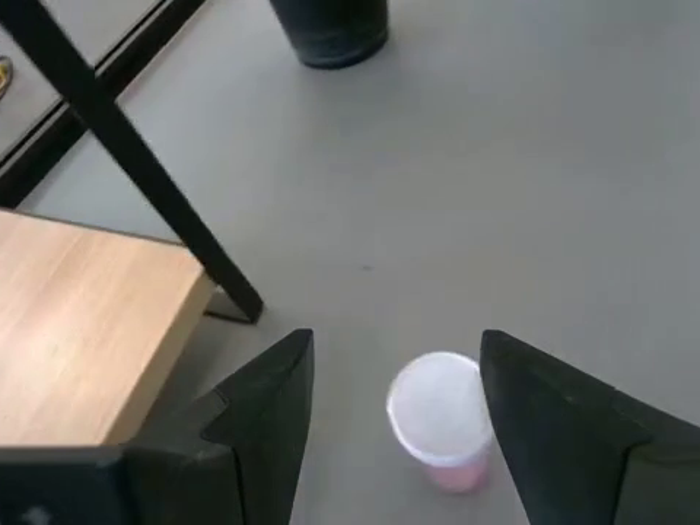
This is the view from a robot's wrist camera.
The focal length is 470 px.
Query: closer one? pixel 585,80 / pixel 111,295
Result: Pixel 111,295
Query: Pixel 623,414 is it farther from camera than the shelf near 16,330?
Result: No
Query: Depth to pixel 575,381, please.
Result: 77 millimeters
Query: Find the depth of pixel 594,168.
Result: 216 millimeters
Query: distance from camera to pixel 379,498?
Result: 163 millimeters
